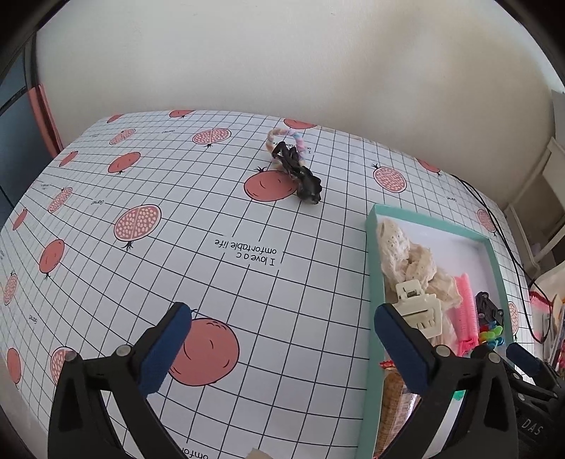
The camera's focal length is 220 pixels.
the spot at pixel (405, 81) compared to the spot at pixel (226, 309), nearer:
The spot at pixel (226, 309).
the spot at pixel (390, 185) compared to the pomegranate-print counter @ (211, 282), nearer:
The pomegranate-print counter @ (211, 282).
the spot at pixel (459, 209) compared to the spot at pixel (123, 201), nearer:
The spot at pixel (123, 201).
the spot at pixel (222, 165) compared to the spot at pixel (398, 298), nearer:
The spot at pixel (398, 298).
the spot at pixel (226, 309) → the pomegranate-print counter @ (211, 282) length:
3.1 cm.
